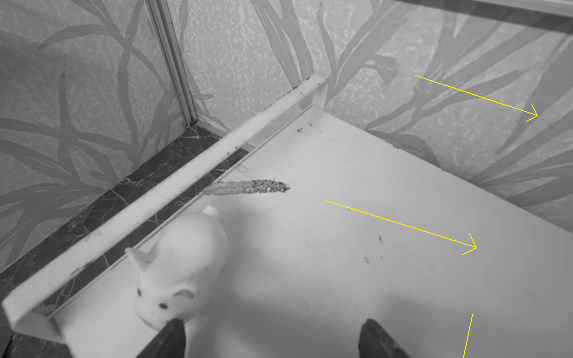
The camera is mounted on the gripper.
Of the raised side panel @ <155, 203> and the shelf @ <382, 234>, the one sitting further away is the shelf.
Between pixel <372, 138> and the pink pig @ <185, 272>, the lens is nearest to the pink pig @ <185, 272>.
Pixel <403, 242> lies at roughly 13.1 cm from the camera.
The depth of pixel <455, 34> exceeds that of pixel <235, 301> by 22.4 cm.
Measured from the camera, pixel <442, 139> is 41.6 cm away.
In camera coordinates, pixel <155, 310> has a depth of 8.6 cm.
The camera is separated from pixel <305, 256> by 12.3 cm.
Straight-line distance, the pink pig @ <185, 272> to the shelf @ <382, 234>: 9.9 cm.
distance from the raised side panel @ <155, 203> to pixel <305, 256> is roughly 7.6 cm
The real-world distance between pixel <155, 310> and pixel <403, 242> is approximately 11.8 cm.
